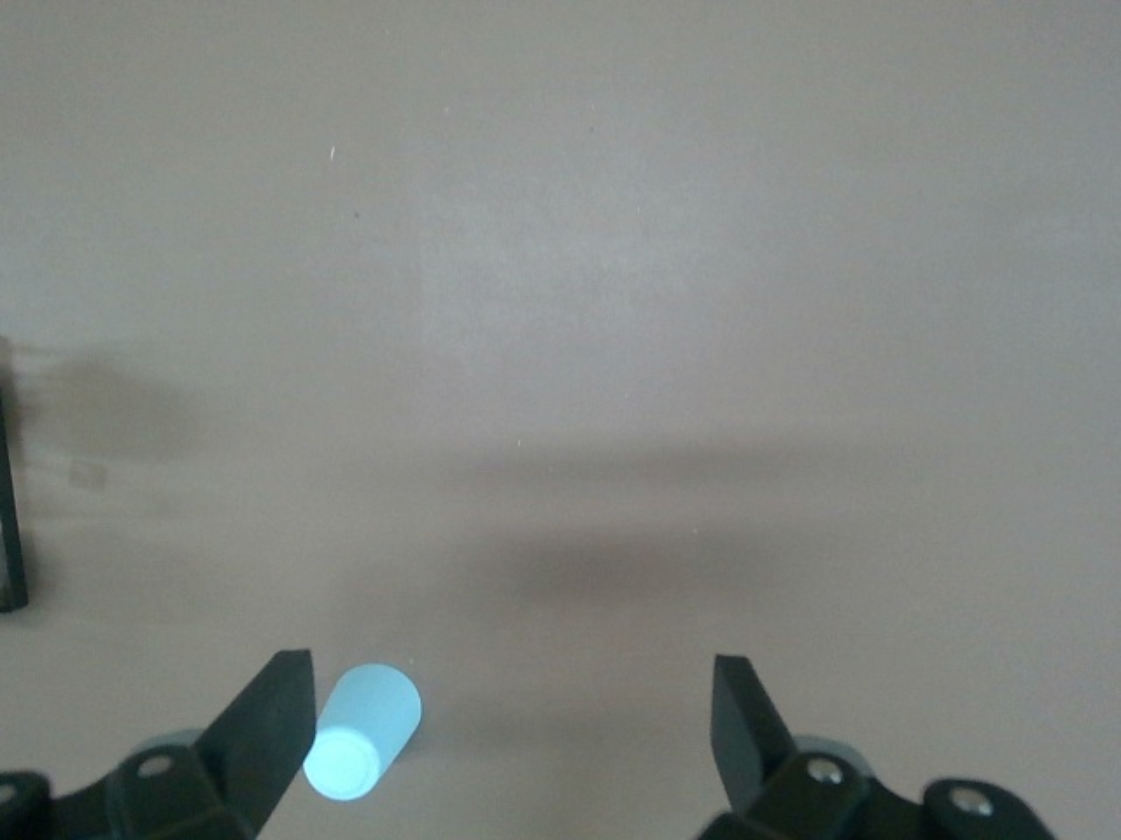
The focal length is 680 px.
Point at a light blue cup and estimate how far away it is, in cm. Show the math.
Pixel: (372, 713)
Opposite edges: (324, 707), (396, 757)
Apparent span = √((396 − 324)² + (757 − 707)²) = 88 px
Real span ≈ 6.5 cm
Distance = focal length × real span / apparent span = 680 × 6.5 / 88 = 50.2 cm
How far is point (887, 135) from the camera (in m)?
0.49
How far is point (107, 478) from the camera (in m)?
0.55
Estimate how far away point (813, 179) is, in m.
0.50
